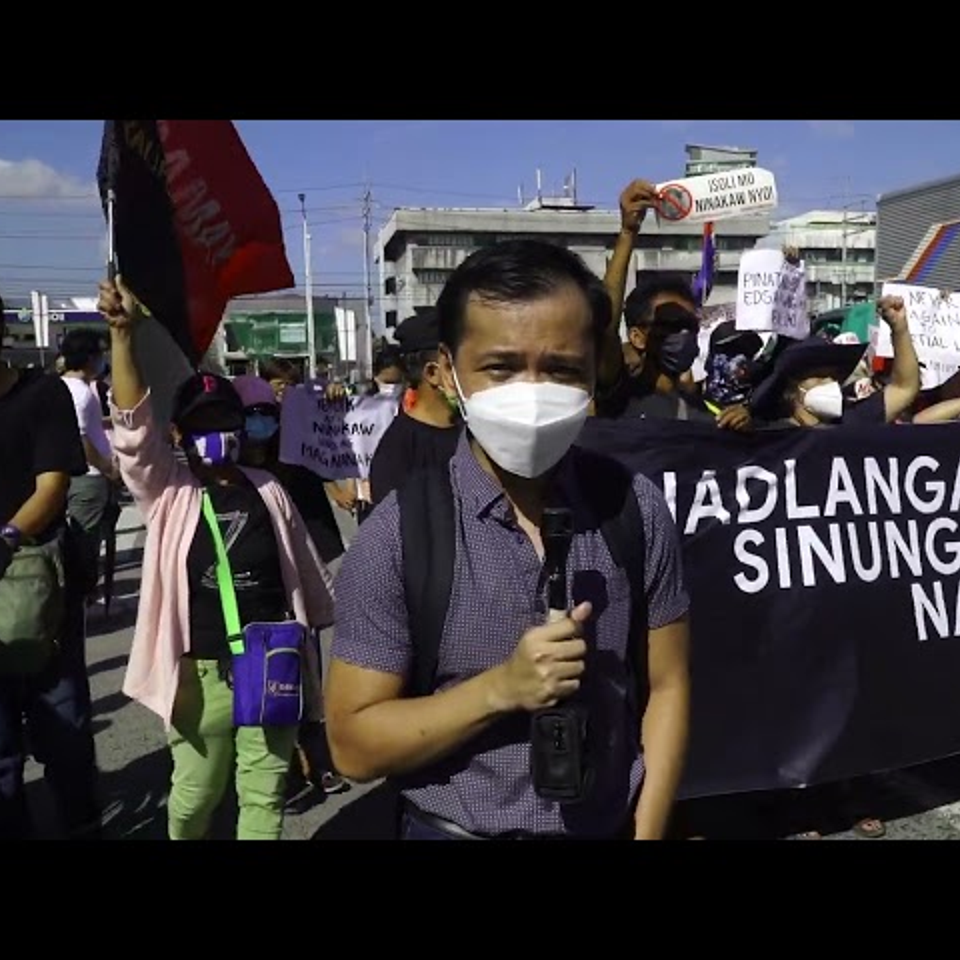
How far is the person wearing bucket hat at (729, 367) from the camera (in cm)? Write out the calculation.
Edge pixels: (732, 321), (714, 412)
Physical span ≈ 37.5 cm
Span in the image = √((732 - 714)² + (412 - 321)²) = 93 px
Focal length ≈ 1020 px
Depth = focal length · physical span / span in the image = 1020 · 37.5 / 93 = 411.3 cm
